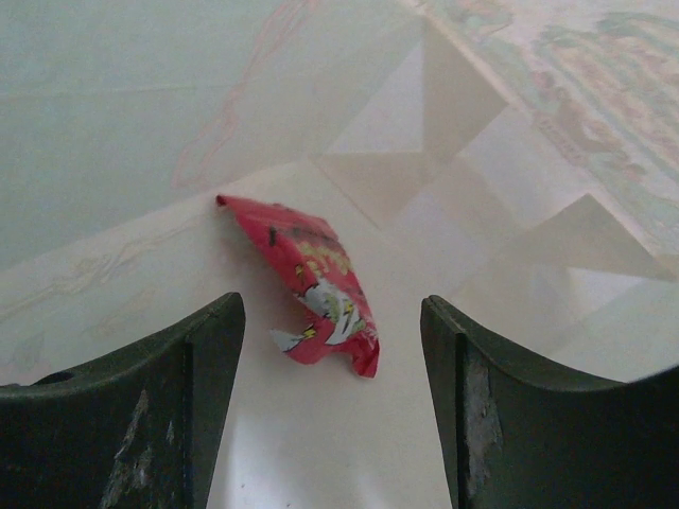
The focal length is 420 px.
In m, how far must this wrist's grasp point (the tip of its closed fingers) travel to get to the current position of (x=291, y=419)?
0.068

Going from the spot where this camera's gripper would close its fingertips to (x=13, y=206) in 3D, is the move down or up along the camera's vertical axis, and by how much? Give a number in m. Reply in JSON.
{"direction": "up", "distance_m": 0.036}

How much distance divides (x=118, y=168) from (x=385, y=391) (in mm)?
183

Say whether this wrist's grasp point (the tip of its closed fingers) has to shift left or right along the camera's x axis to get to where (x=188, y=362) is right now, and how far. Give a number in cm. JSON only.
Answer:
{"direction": "left", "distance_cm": 3.4}

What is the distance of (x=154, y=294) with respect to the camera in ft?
0.610

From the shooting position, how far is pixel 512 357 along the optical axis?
0.279 feet

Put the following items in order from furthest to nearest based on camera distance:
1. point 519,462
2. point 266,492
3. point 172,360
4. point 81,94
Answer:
point 81,94 → point 266,492 → point 172,360 → point 519,462

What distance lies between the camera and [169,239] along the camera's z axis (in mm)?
208

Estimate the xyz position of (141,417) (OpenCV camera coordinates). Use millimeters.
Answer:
(-37, 30, 75)

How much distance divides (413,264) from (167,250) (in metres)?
0.164

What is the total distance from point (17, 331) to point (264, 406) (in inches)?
3.79

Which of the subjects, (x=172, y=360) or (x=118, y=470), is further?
(x=172, y=360)

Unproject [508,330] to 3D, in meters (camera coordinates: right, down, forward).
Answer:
(0.117, 0.057, 0.303)

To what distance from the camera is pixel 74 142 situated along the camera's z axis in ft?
0.698

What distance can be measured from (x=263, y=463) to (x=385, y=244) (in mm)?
170

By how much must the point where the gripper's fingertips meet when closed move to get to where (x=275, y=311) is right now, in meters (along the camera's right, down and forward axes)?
(-0.034, 0.014, 0.064)

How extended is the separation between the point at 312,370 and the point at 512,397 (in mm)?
147

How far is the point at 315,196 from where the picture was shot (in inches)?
11.39

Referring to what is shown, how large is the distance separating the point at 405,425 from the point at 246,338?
3.55 inches

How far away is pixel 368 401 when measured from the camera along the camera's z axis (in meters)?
0.207

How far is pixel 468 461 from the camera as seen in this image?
0.091 meters

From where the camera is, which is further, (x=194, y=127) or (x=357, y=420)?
(x=194, y=127)

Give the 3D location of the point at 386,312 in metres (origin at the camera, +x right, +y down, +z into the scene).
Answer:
(0.024, 0.037, 0.253)

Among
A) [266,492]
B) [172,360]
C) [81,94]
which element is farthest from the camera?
[81,94]

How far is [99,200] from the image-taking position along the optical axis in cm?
20.1

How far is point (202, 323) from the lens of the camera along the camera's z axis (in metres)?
0.110

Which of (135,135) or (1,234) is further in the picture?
(135,135)
